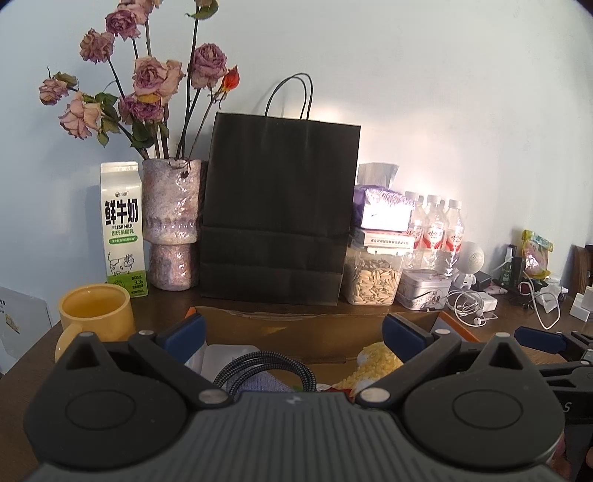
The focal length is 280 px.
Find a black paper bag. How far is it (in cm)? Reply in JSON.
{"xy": [281, 180], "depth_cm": 45.4}
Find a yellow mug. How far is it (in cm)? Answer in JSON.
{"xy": [97, 307], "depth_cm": 28.3}
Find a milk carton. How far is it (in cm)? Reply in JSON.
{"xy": [120, 178], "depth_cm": 37.5}
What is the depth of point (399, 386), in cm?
6.2
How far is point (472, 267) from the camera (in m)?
0.58
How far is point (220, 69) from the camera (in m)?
0.33
